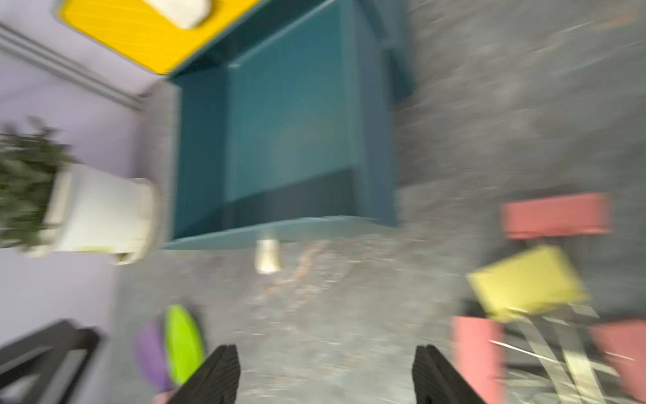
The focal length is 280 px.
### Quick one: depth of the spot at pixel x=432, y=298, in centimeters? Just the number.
22.6

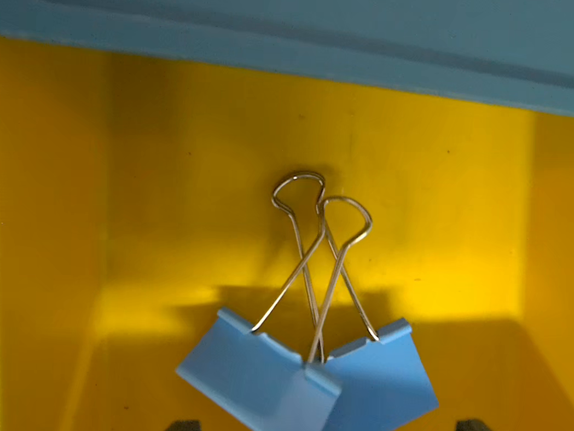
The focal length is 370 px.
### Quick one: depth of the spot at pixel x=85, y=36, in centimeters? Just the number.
6.9

